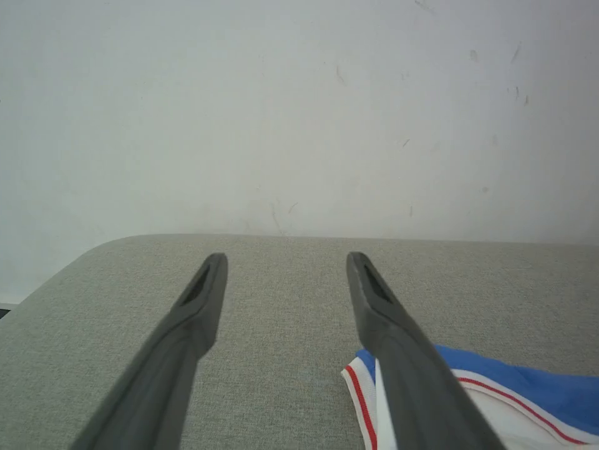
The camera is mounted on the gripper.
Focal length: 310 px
Q1. Depth estimate for the point at (80, 199), please. Reply in plain English.
A1. In camera coordinates, the point at (80, 199) has a depth of 663 millimetres.

Q2. For this image, determine the depth of the point at (463, 98). Reply in plain English.
A2. The estimated depth of the point at (463, 98) from the camera is 493 millimetres.

Q3. What's the distance from my viewpoint to the point at (143, 151)? Reply in plain English.
A3. From where the picture was taken, the point at (143, 151) is about 596 millimetres away.

Q4. What's the distance to the point at (8, 359) from the camera position? Reply in plain English.
A4. The camera is separated from the point at (8, 359) by 289 millimetres.

